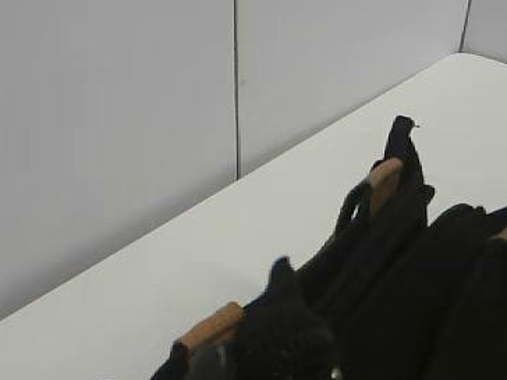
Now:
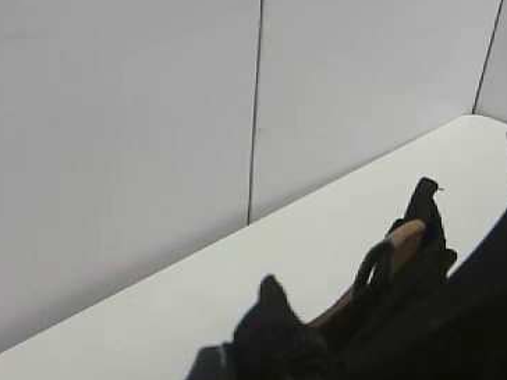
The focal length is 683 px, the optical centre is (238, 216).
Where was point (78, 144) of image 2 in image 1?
[55, 107]
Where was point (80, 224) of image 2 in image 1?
[64, 190]
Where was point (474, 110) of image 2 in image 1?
[461, 49]
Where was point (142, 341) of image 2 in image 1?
[136, 302]
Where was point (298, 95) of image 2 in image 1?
[279, 43]
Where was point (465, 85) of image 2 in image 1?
[450, 26]
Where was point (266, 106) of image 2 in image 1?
[247, 57]
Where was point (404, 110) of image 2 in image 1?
[390, 52]
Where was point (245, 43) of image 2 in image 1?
out of view
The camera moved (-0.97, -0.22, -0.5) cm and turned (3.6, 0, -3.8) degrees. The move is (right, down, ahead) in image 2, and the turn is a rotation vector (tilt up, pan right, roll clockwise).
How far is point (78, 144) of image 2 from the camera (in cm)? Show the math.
Match in image 1: (55, 107)
Lens distortion: small
With the camera's turn undone = (55, 107) rotated by (-3.6, 0, 3.8) degrees = (63, 139)
Parallax in x = 63 - 78 = -15 px
Pixels from centre = 63 - 238 = -175 px
Depth = (focal length * move right - pixels from centre * move ahead) / parallax = (683 * (-0.97) - (-175) * (-0.5)) / (-15) = (-662.51 - 87.5) / (-15) = -750.01 / (-15) = 50.0 cm
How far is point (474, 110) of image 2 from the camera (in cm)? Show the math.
Match in image 1: (461, 49)
Lens distortion: small
With the camera's turn undone = (461, 49) rotated by (-3.6, 0, 3.8) degrees = (467, 109)
Parallax in x = 467 - 474 = -7 px, too small to triangulate
Depth by eye ~ 93.2 cm
